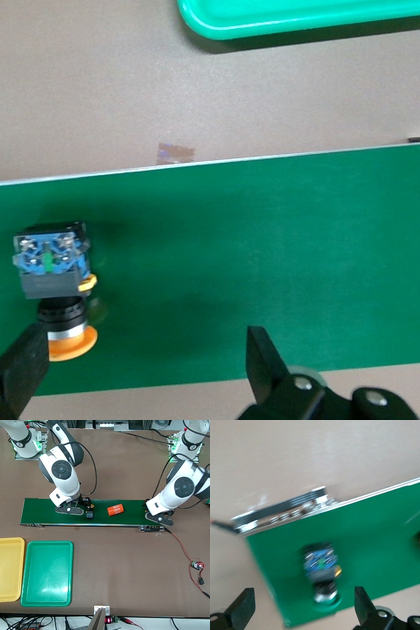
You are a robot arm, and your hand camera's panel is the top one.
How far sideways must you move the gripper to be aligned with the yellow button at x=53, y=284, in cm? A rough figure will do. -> left: 6
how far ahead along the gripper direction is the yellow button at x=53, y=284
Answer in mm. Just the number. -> 30
